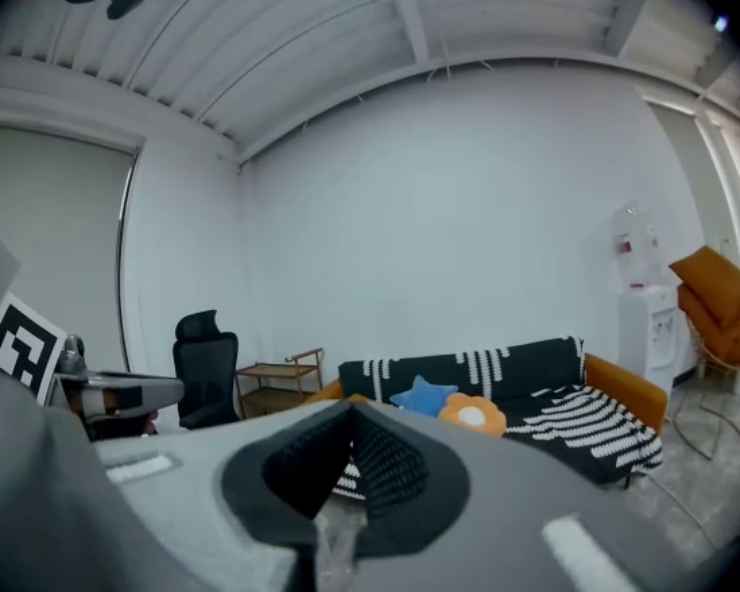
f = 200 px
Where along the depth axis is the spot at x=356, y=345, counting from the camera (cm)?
139
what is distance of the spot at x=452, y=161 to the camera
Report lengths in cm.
116
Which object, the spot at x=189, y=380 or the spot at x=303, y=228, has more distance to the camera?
spot at x=303, y=228
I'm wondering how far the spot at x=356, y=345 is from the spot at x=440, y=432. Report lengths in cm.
135
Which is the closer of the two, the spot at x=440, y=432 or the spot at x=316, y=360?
spot at x=440, y=432
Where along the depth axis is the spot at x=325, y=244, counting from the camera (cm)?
144
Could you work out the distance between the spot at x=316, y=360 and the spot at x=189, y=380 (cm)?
84
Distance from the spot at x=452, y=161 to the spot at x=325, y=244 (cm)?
104
